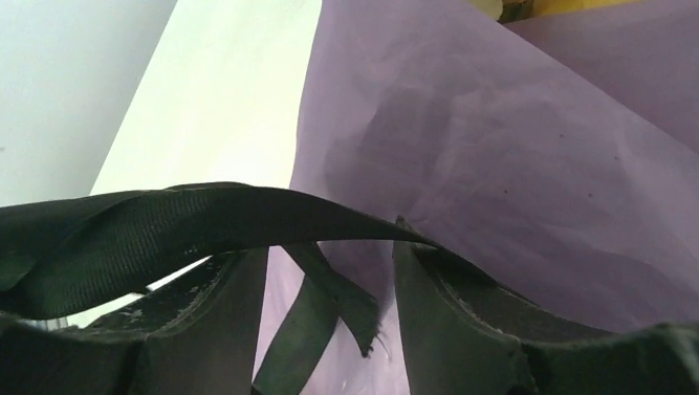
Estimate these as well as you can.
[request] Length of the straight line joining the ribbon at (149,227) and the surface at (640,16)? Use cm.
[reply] approximately 12.6 cm
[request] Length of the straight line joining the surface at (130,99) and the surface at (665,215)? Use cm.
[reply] approximately 67.3 cm
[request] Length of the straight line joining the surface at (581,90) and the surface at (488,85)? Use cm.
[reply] approximately 2.3 cm
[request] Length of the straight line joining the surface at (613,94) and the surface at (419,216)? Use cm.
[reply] approximately 6.1 cm
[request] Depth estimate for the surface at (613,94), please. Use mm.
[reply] approximately 109 mm
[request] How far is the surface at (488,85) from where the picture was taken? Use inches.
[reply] approximately 4.8 in
